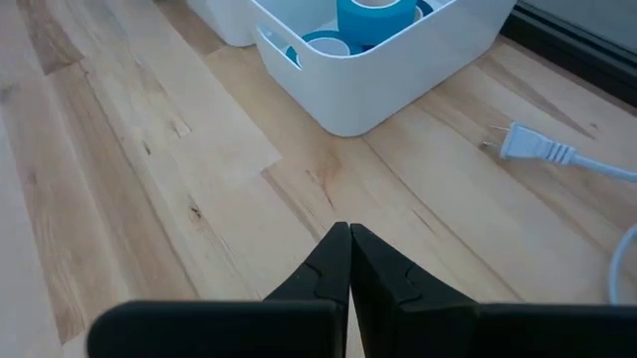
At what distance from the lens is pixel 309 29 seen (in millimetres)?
302

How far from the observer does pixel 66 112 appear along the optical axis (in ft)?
0.944

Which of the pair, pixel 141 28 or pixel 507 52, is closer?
pixel 507 52

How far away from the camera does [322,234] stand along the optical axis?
0.686 feet

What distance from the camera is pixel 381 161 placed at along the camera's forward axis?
0.233 metres

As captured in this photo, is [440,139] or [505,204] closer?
[505,204]

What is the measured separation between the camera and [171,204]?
23.0 centimetres

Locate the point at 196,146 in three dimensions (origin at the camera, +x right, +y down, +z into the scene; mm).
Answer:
(-97, -26, 255)

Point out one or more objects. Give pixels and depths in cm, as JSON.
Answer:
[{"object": "tape bin", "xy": [343, 97], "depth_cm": 20.5}]

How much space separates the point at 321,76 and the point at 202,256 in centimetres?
13.6

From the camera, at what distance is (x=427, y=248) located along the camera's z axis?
0.198 m

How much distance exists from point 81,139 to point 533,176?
350 millimetres

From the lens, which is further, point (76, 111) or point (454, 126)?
point (76, 111)

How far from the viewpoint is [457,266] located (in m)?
0.191

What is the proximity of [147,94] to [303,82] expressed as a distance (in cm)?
15.9

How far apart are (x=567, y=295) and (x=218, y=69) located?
1.017 ft

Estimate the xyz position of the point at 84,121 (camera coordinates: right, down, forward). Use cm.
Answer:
(-20.5, -5.1, 28.0)

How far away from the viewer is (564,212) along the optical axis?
0.661 ft
